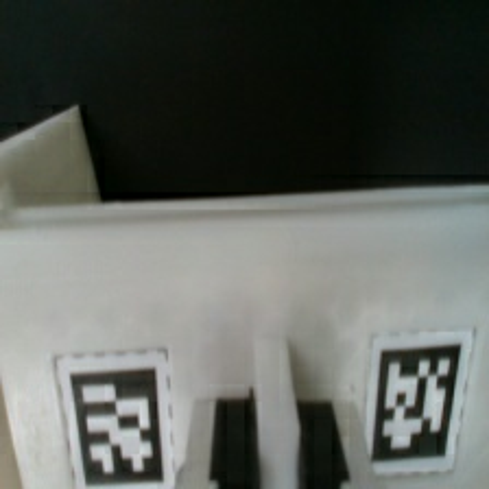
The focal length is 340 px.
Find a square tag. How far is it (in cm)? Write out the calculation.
Pixel: (118, 409)
Endpoints: (67, 424), (172, 419)
Size in the image = sqrt((172 - 67)^2 + (424 - 419)^2) = 105 px
True size ≈ 3.3 cm
Distance from the camera = focal length * true size / size in the image = 340 * 3.3 / 105 = 10.7 cm
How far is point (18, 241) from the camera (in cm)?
9.7
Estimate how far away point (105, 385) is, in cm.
10.8
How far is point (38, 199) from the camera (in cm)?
9.5
